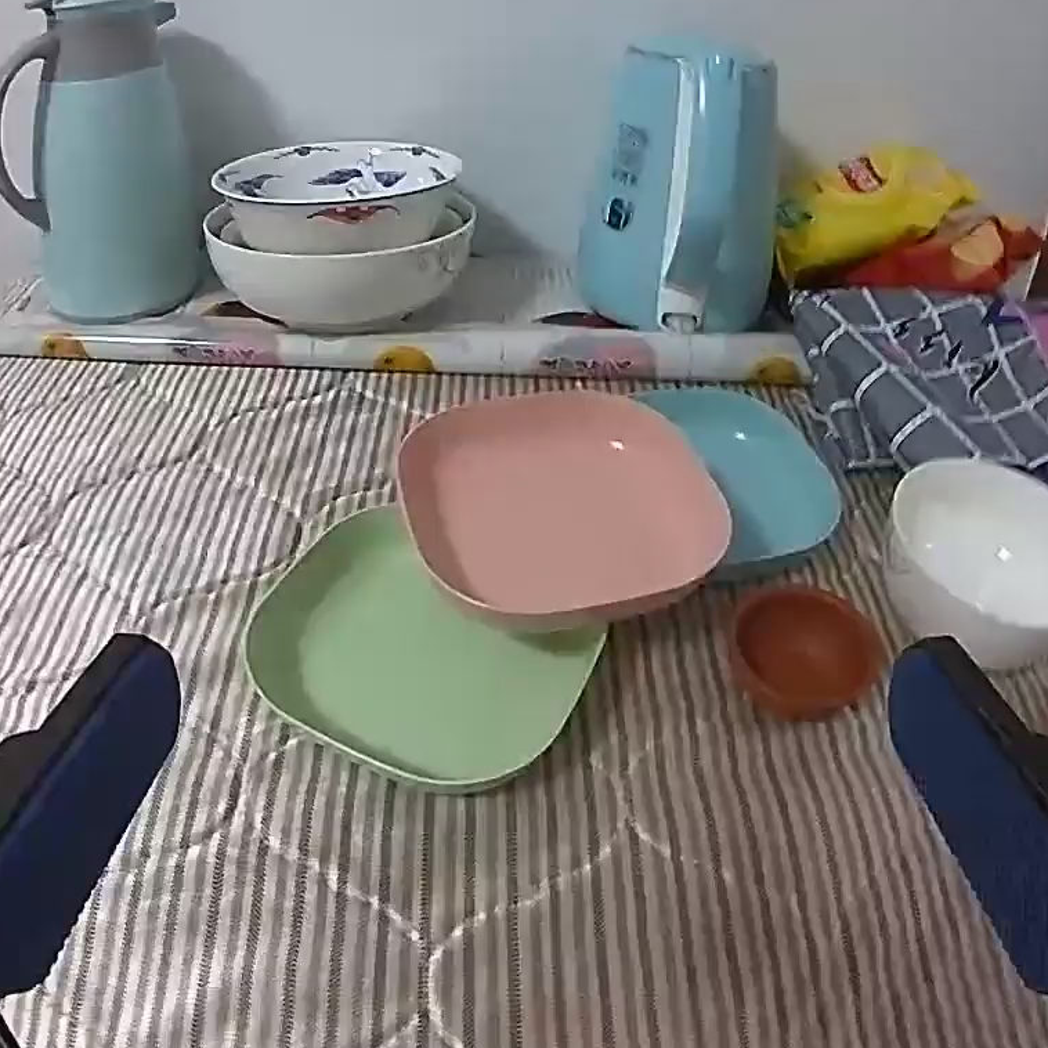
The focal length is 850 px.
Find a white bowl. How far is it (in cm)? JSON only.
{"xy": [369, 291], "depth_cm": 52.9}
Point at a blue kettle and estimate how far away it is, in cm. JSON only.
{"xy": [676, 228], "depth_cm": 53.7}
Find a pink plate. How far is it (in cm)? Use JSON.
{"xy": [546, 509], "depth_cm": 40.5}
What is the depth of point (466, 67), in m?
0.636
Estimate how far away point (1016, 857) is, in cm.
7.1
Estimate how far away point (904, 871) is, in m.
0.284
